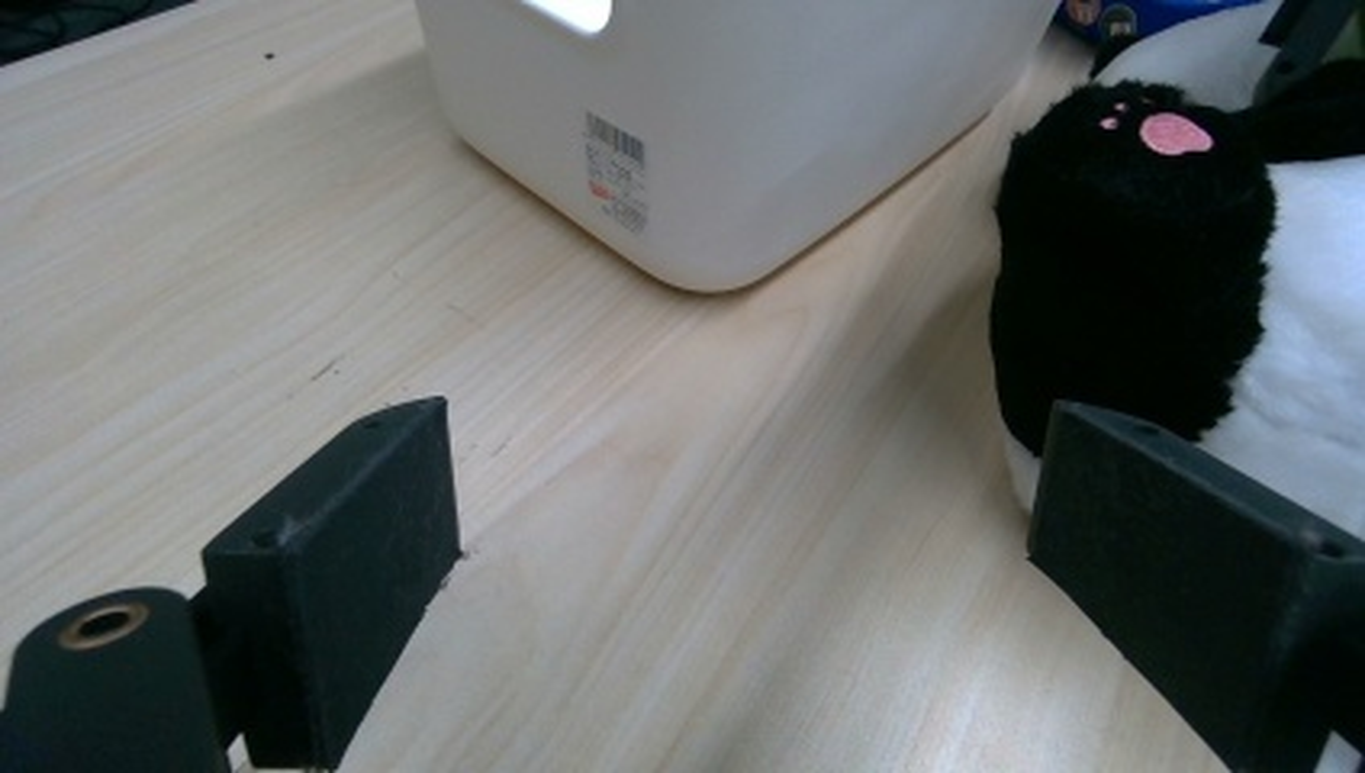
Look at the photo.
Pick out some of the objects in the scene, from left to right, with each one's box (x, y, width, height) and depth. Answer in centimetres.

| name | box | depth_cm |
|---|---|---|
| white plastic bin | [419, 0, 637, 290] | 19.3 |
| black and white plush toy | [992, 3, 373, 532] | 12.4 |

